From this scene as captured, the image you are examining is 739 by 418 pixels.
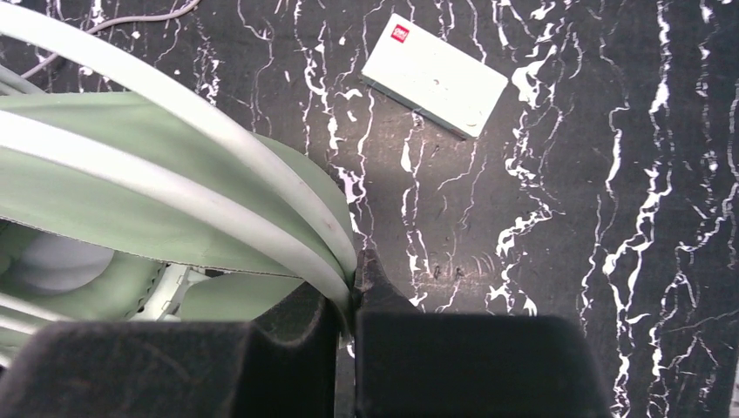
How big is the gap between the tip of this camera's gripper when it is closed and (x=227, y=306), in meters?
0.067

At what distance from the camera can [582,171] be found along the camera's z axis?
35.8 centimetres

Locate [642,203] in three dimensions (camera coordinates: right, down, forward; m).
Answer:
(0.263, -0.009, 0.361)

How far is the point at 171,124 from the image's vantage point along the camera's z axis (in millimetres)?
96

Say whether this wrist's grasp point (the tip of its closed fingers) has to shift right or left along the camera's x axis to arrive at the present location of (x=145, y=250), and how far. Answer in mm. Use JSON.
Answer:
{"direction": "left", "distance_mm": 47}

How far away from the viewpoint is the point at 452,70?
0.314 metres

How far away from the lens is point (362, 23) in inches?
13.44

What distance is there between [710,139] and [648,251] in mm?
118

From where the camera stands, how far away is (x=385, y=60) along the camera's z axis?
31.4 centimetres

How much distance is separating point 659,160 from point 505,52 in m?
0.180

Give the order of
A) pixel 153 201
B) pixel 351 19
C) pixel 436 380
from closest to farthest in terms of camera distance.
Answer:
pixel 436 380, pixel 153 201, pixel 351 19

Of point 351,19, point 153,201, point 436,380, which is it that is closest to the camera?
point 436,380

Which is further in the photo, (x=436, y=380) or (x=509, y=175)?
(x=509, y=175)

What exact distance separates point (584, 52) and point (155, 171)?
1.252 ft

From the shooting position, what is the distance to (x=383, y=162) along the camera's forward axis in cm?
35.8

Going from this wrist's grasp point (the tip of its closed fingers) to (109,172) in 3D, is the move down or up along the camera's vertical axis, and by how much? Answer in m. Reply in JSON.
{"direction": "up", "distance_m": 0.027}

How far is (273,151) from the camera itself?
0.356ft

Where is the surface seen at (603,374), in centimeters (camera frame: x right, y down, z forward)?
(24.0, 16.6, 38.5)

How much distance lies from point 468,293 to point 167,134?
0.332 m

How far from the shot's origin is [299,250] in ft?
0.321

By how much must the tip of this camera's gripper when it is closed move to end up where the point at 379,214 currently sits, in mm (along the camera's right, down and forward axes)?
(17, -16, 215)

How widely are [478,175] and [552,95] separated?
0.328ft

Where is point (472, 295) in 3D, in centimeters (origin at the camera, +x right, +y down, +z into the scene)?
(10.2, 8.2, 37.4)

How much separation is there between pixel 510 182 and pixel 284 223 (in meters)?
0.301

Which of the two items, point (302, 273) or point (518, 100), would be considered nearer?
point (302, 273)

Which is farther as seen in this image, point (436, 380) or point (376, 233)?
point (376, 233)

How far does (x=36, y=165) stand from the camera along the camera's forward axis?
0.086 m
